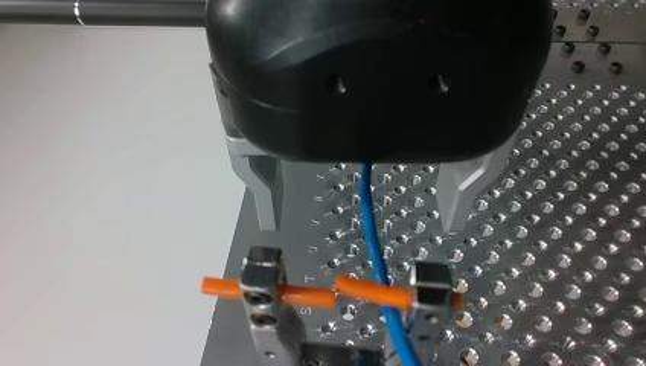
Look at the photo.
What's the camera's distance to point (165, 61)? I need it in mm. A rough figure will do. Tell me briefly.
That's 435 millimetres.
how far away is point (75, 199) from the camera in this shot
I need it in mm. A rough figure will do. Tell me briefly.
313 millimetres from the camera.
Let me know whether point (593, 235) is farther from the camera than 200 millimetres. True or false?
true
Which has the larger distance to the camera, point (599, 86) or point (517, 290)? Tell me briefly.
Point (599, 86) is farther.
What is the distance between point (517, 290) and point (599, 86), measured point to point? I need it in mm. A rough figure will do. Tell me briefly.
They're about 221 millimetres apart.
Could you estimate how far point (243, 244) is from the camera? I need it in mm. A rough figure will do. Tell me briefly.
Roughly 280 millimetres from the viewpoint.
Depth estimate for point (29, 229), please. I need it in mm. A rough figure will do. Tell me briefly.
297 millimetres from the camera.
